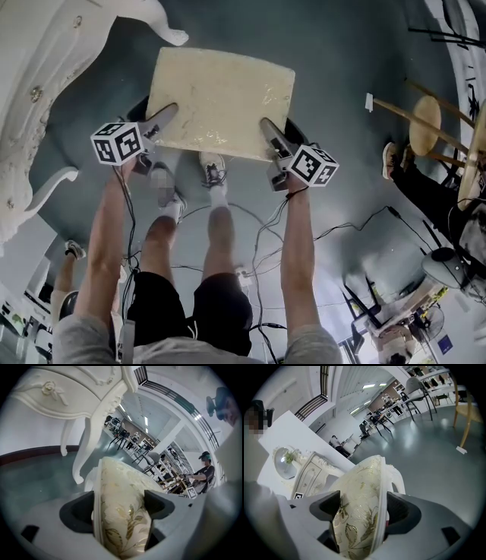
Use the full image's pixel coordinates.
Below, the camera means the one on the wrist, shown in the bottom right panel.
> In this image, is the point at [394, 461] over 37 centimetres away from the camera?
yep
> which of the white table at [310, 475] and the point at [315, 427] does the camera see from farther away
The point at [315, 427] is further away.
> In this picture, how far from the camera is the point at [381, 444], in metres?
1.295 metres or so.
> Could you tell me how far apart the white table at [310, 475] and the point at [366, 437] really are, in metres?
approx 3.353 metres
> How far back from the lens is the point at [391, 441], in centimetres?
I'd say 102.5 centimetres.
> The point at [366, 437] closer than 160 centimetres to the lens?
nope
